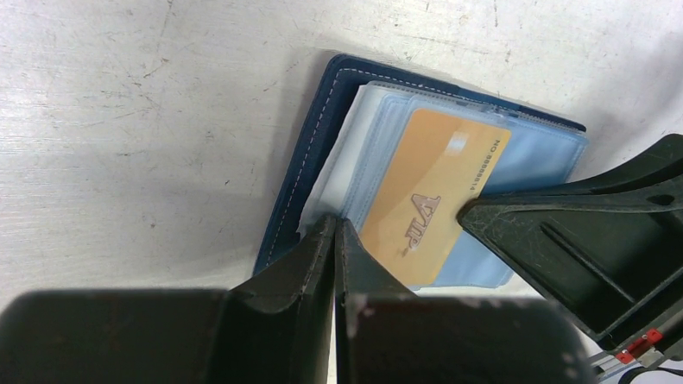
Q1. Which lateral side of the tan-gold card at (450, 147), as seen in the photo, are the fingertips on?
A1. Left

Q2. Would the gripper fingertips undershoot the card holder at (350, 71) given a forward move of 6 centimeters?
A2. No

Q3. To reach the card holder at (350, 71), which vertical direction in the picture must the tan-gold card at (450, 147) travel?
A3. Up

